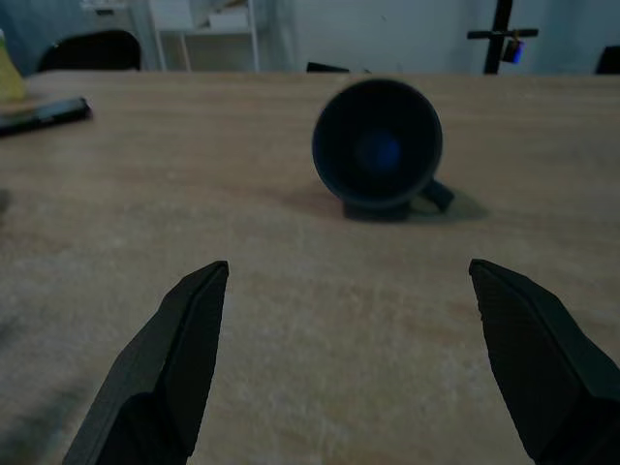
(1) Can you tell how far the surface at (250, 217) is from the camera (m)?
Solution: That's 0.279 meters.
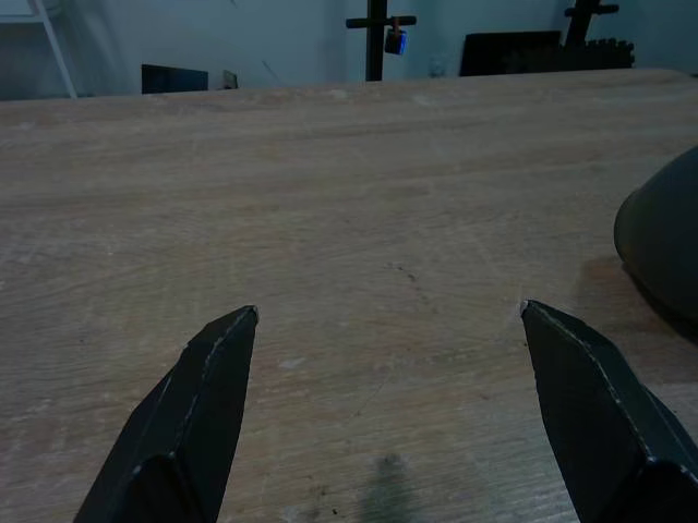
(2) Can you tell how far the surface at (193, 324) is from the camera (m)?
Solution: That's 0.212 meters.
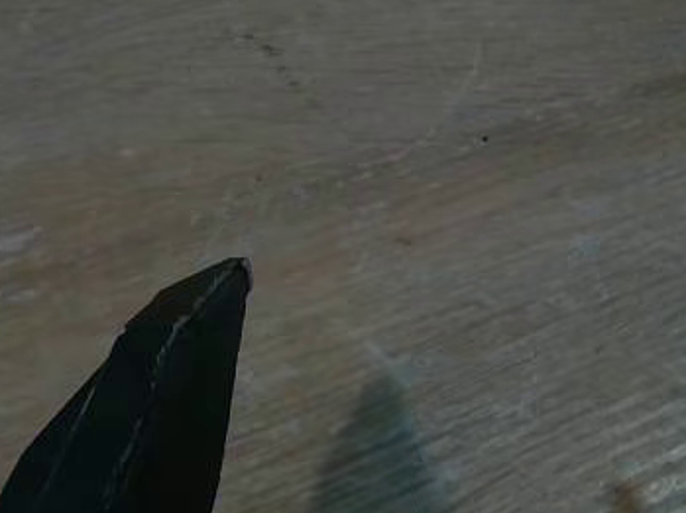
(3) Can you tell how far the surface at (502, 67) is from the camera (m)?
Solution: That's 0.206 meters.
